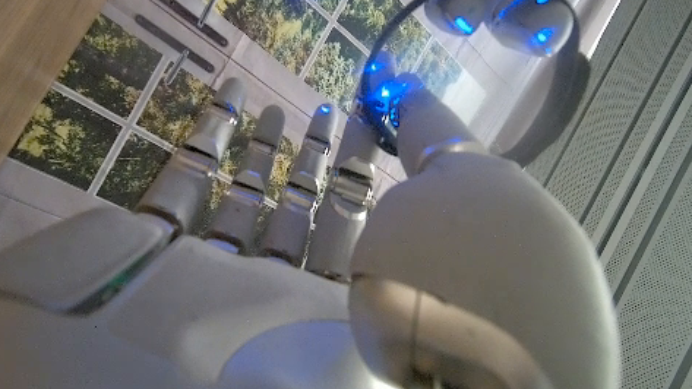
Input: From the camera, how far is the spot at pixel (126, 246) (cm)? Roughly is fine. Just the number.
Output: 7
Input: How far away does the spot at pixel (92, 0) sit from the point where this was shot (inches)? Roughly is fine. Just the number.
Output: 15
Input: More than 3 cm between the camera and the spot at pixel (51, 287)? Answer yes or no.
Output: Yes
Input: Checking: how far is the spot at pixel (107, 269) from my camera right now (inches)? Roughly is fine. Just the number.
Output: 2
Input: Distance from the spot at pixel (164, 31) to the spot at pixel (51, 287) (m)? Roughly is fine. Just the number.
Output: 0.54
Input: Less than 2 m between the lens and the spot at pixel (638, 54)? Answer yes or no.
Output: Yes
